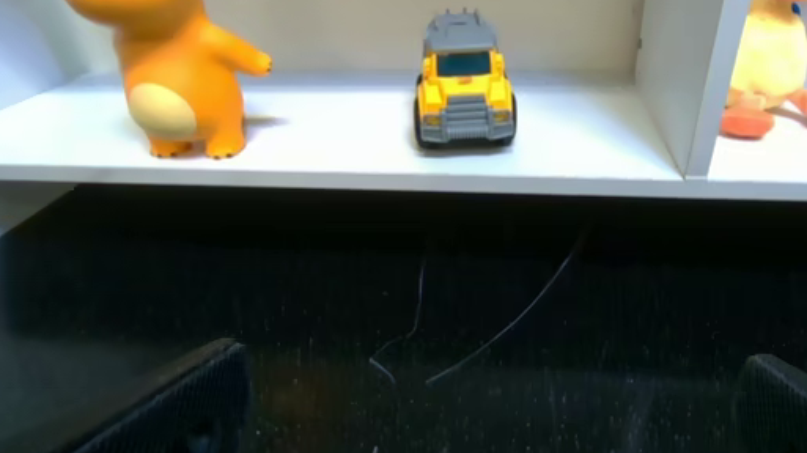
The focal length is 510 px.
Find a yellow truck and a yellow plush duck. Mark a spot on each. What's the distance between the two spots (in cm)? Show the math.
Yellow truck: at (464, 84), depth ≈ 30.0 cm
Yellow plush duck: at (773, 47), depth ≈ 32.3 cm
Offset in the image plane ≈ 19.9 cm
Depth offset = 32.3 - 30.0 = 2.3 cm
Total distance = sqrt(offset in the image plane^2 + depth offset^2) = sqrt(19.9^2 + 2.3^2) = 20.0 cm
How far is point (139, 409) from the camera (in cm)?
7.0
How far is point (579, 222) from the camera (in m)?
0.416
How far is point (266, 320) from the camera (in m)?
0.331
